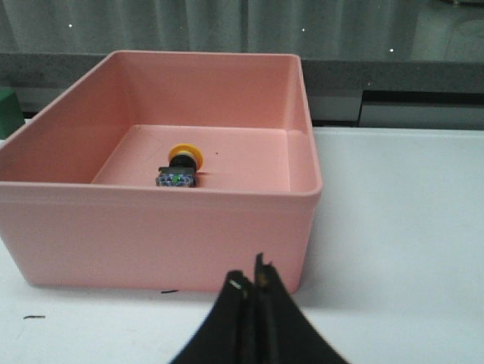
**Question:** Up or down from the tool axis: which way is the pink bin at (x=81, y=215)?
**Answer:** Down.

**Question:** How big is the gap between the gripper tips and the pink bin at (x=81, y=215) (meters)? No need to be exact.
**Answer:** 0.20 meters.

